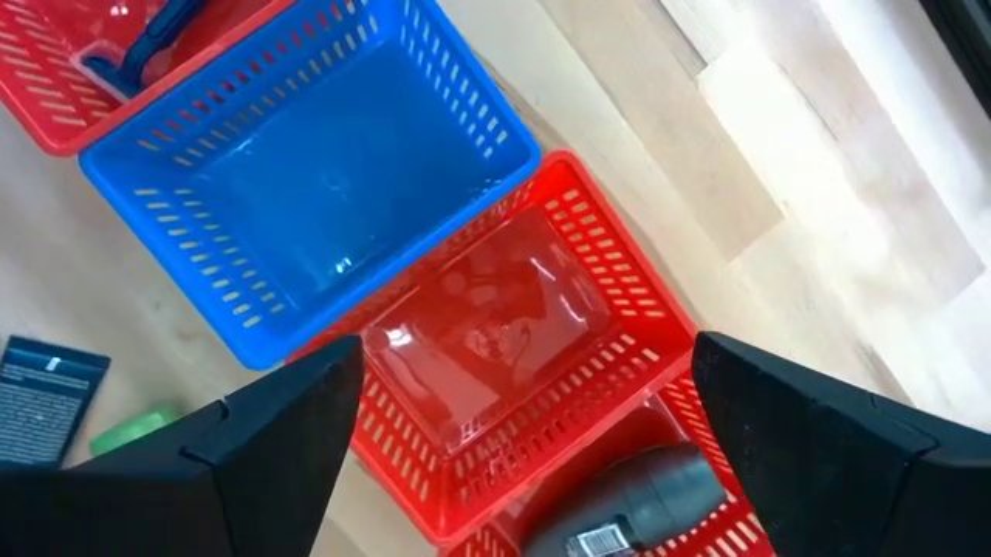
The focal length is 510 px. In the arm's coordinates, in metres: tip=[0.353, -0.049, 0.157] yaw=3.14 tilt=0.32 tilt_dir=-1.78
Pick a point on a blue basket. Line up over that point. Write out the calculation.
Blue basket: at (301, 169)
Going straight down, the gripper lands at: (492, 296)
Gap right in the picture ~ -0.099 m
Gap up in the picture ~ 0.066 m
Picture right, in the arm's axes = (cos(yaw), sin(yaw)) = (cos(3.14), sin(3.14)) = (-1.000, 0.002)
Picture up, in the arm's axes = (-sin(yaw), cos(yaw)) = (-0.002, -1.000)
Move = gap right * picture right + gap up * picture up = -0.099 * (-1.000, 0.002) + 0.066 * (-0.002, -1.000) = (0.099, -0.066) m
Goal = tip + move = (0.353, -0.049) + (0.099, -0.066) = (0.452, -0.115) m
Length of the move = sqrt(0.099**2 + (-0.066)**2) = 0.119 m
Lined up already (within 0.02 m)? 0.119 >= 0.02, so no
